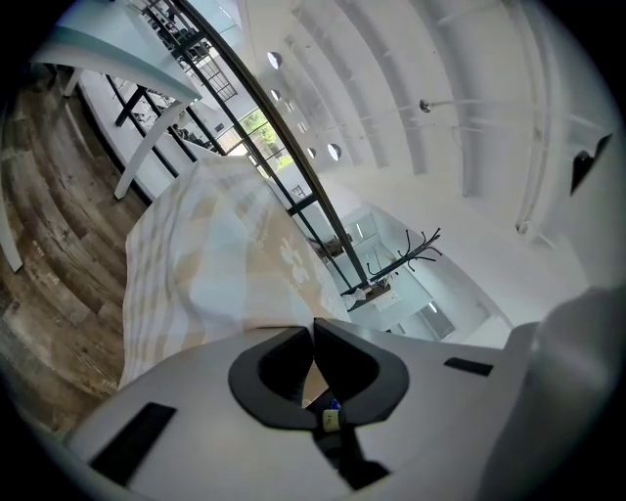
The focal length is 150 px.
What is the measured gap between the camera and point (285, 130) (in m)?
0.359

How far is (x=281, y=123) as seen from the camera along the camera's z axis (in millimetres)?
346
